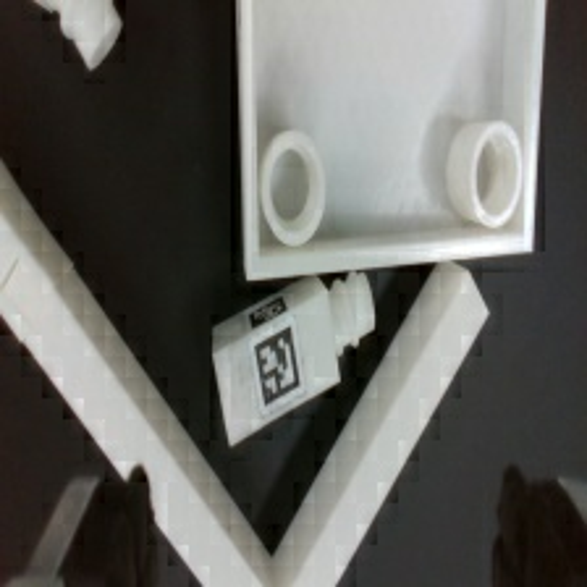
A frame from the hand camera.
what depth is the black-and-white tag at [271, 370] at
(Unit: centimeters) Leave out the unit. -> 21.7
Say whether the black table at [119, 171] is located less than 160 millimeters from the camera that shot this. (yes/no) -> no
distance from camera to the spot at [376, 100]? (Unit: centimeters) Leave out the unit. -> 24.0
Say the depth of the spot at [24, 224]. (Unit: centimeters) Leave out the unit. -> 19.6
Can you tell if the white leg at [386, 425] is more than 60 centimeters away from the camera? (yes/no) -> no
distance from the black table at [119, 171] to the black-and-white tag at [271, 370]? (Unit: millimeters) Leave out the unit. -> 99
